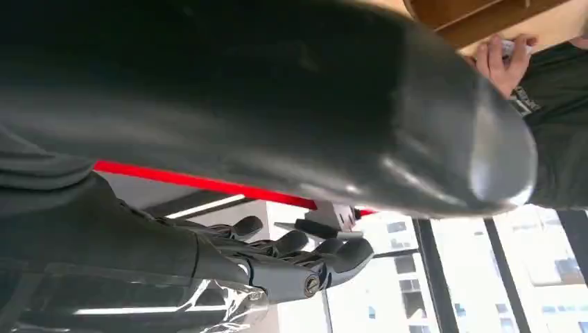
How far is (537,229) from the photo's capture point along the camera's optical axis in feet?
9.35

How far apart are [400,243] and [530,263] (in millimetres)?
1189

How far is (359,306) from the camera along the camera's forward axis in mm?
3473

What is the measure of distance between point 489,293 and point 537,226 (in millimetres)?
796

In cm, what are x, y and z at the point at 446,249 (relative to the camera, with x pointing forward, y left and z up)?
(317.0, -161.3, -86.0)

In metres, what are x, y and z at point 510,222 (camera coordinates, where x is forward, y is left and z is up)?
(2.963, -2.156, -0.537)

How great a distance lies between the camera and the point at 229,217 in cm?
349.2

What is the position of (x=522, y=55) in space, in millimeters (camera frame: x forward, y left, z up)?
(540, -415, 205)

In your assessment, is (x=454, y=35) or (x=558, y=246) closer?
(x=454, y=35)

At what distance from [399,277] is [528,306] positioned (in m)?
1.16

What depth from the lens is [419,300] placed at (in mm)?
3189

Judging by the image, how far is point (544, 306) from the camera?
2709mm

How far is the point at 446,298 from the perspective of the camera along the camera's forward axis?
2.97 m

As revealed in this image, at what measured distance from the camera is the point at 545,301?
2.71 meters

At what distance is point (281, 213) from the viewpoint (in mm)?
3315

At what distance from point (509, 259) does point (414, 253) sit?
0.87 metres

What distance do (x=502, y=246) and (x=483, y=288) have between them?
1.501 feet

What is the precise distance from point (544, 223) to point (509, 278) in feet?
2.06

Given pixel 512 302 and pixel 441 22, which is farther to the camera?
pixel 512 302

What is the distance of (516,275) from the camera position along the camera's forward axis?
2.84 meters
